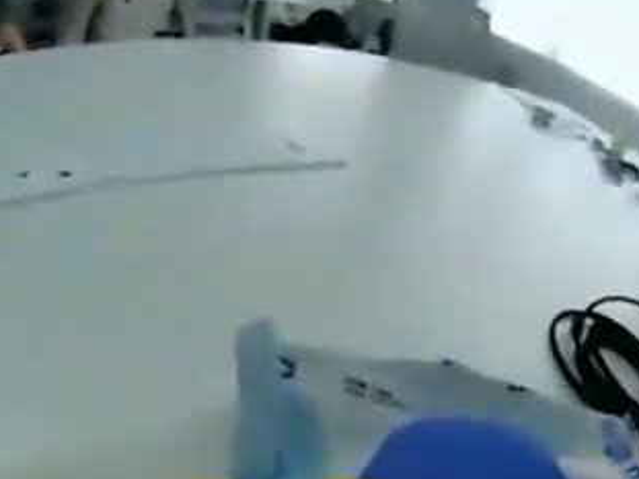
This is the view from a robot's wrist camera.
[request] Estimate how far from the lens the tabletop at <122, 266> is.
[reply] 21.3 cm
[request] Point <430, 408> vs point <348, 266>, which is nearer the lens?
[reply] point <430, 408>
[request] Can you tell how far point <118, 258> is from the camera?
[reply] 21.8 cm
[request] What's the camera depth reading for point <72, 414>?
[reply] 13.7 cm
